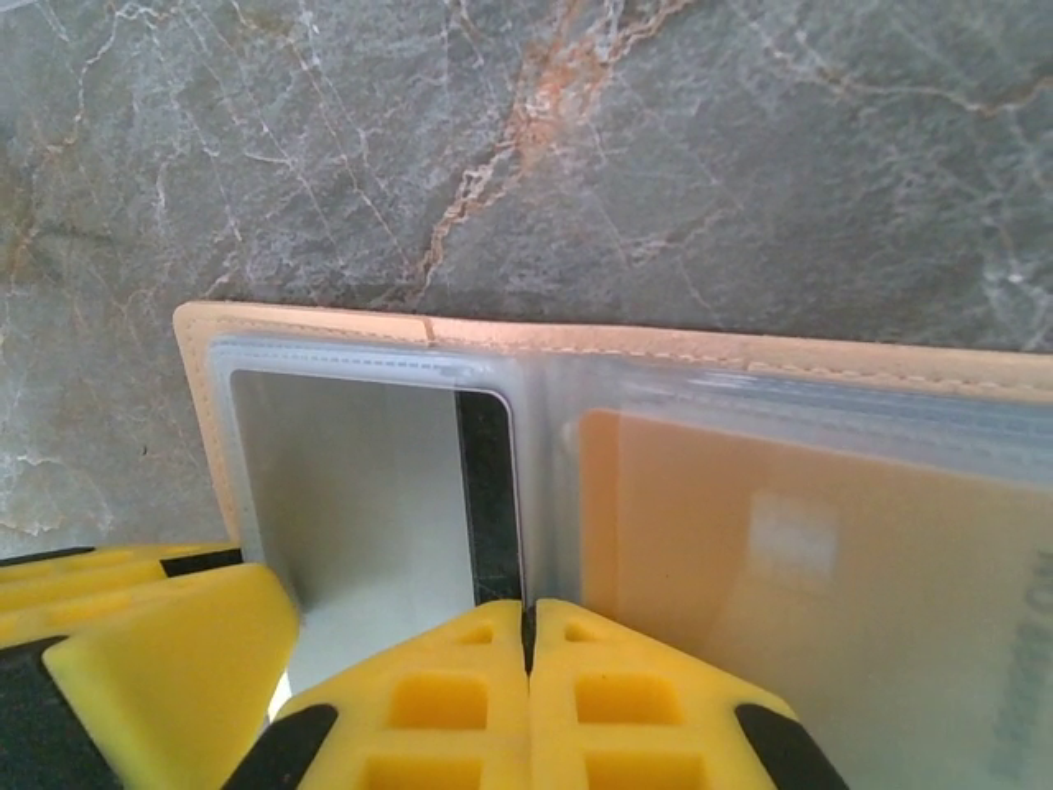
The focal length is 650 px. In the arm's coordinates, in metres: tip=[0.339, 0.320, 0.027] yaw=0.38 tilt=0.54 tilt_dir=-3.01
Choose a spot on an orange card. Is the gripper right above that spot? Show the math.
Orange card: pixel (790, 560)
Going straight down, the gripper lands at: (553, 610)
Error right in the image ≈ 0.032 m
Error up in the image ≈ 0.017 m
Image right, in the arm's axes = (cos(yaw), sin(yaw)) = (cos(0.38), sin(0.38)) = (0.929, 0.371)
Image up, in the arm's axes = (-sin(yaw), cos(yaw)) = (-0.371, 0.929)
Move = error right · image right + error up · image up = 0.032 · (0.929, 0.371) + 0.017 · (-0.371, 0.929) = (0.023, 0.028) m
New position = tip + move = (0.339, 0.320) + (0.023, 0.028) = (0.362, 0.348) m
Distance to move = √(0.023² + 0.028²) = 0.036 m
Lined up (within 0.02 m)? 0.036 ≥ 0.02, so no
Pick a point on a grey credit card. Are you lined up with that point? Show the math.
Grey credit card: pixel (354, 494)
Going straight down, the gripper lands at: (553, 610)
Error right in the image ≈ -0.038 m
Error up in the image ≈ 0.010 m
Image right, in the arm's axes = (cos(yaw), sin(yaw)) = (cos(0.38), sin(0.38)) = (0.929, 0.371)
Image up, in the arm's axes = (-sin(yaw), cos(yaw)) = (-0.371, 0.929)
Move = error right · image right + error up · image up = -0.038 · (0.929, 0.371) + 0.010 · (-0.371, 0.929) = (-0.039, -0.005) m
New position = tip + move = (0.339, 0.320) + (-0.039, -0.005) = (0.300, 0.315) m
Distance to move = √((-0.039)² + (-0.005)²) = 0.039 m
Lined up (within 0.02 m)? 0.039 ≥ 0.02, so no
